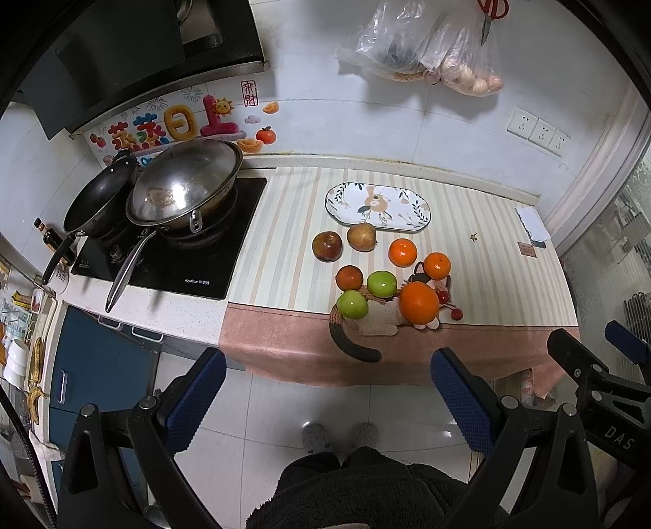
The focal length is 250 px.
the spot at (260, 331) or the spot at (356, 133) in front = spot at (260, 331)
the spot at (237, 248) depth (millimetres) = 565
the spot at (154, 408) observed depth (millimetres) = 64
